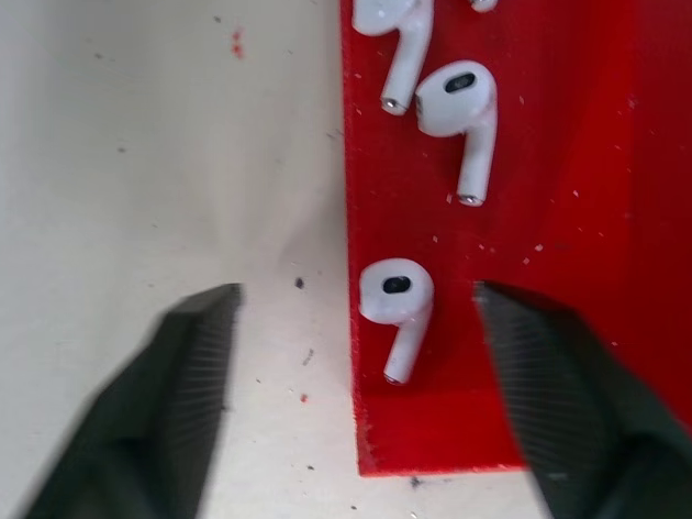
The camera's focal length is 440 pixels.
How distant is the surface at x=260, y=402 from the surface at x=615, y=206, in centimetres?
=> 10.8
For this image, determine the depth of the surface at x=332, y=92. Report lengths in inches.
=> 4.5
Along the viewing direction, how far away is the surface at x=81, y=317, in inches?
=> 4.6
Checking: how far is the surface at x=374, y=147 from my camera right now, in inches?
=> 4.5
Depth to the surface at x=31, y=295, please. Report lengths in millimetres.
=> 115
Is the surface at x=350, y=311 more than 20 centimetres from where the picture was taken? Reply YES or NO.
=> NO
